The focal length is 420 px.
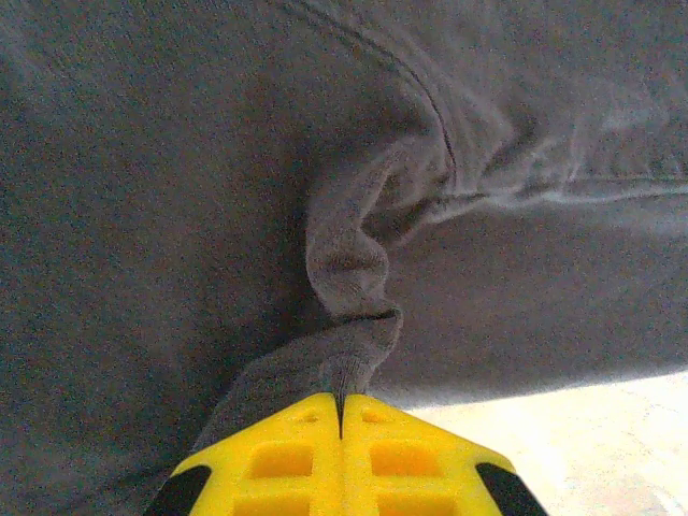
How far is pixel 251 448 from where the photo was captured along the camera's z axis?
69 mm

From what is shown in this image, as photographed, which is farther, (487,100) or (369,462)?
(487,100)

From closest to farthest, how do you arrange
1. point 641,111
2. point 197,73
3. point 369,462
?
point 369,462
point 197,73
point 641,111

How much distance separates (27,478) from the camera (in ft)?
0.411

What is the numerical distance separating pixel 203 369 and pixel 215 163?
0.209 ft

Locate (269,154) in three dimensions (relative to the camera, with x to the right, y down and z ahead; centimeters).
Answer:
(-1.9, -2.9, 11.5)

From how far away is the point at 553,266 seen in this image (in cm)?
17.7

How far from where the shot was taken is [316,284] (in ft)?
0.383

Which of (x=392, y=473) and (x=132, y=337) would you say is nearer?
(x=392, y=473)

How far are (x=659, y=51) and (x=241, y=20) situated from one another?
152mm

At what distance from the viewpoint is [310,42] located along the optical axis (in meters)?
0.102

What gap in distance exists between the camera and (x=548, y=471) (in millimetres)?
229

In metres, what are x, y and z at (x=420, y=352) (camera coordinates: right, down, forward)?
(0.032, 0.036, 0.164)

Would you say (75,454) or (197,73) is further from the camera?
(75,454)

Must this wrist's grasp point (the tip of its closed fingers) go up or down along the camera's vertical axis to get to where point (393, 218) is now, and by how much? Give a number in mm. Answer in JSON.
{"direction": "up", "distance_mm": 48}

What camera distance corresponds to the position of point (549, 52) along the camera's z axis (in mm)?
133

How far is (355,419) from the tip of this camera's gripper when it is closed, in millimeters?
17

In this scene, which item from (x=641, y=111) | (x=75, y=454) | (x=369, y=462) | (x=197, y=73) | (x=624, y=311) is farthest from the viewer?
(x=624, y=311)

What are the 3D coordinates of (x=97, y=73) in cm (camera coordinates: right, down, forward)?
(-5.7, -4.4, 9.8)

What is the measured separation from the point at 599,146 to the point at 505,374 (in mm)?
99

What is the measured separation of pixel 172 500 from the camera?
55 millimetres

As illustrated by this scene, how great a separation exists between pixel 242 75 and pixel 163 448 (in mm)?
116

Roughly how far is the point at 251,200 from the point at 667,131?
0.163m

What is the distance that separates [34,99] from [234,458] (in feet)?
0.305

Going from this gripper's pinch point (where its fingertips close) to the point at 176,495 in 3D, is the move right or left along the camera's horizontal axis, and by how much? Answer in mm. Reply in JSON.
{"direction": "left", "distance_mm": 22}

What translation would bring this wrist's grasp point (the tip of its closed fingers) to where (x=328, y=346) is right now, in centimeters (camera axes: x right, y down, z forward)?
(-0.4, -1.0, 2.9)

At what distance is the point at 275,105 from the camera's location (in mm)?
110
